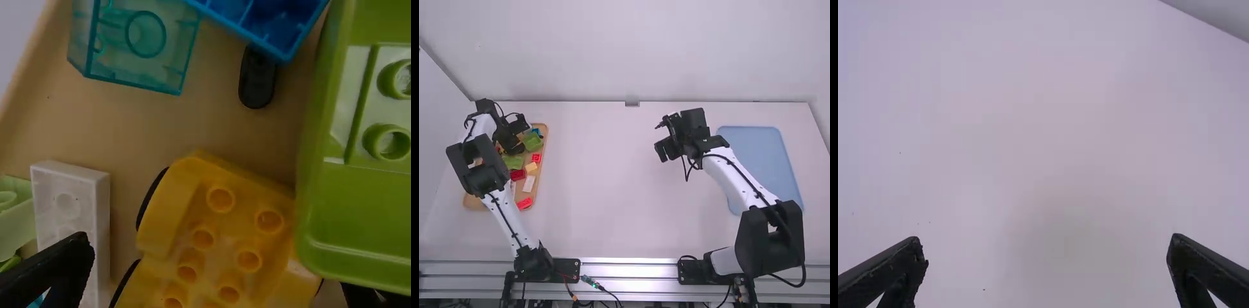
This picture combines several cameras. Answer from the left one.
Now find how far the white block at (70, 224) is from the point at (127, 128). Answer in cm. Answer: 5.0
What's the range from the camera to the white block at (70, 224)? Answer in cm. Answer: 10.9
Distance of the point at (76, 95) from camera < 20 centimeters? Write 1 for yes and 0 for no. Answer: 1
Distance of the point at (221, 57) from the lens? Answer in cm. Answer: 8.8
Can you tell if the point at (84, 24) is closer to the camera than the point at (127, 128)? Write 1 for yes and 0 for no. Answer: 1
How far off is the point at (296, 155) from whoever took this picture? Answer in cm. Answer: 9.2
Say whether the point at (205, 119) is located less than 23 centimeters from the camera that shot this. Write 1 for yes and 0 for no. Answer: 1
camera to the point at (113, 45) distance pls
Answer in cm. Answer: 7.6
